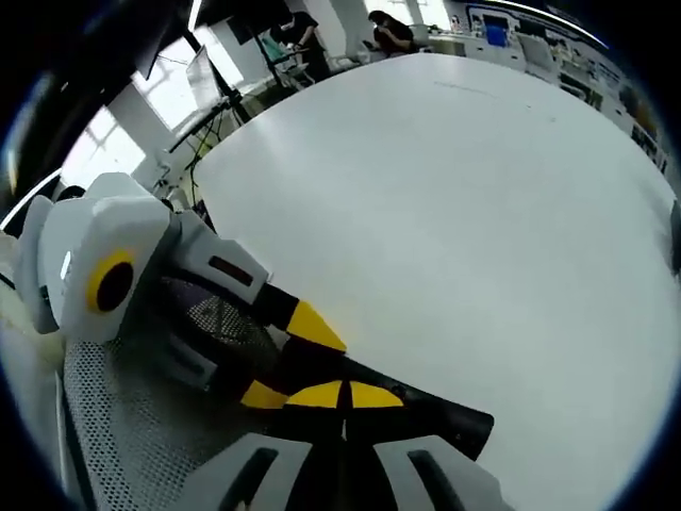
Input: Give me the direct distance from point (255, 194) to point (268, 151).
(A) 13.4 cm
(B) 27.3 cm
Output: A
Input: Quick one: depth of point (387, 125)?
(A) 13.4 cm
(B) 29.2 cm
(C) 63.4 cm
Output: B
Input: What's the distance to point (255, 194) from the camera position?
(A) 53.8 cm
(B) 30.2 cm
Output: B
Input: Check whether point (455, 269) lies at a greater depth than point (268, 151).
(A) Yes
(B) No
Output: B
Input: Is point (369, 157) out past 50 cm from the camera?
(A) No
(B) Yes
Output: A
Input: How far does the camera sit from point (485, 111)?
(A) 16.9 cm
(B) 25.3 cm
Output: B
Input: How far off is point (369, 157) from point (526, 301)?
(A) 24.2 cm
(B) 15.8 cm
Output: A
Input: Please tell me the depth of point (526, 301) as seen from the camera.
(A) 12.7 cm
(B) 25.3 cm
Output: A
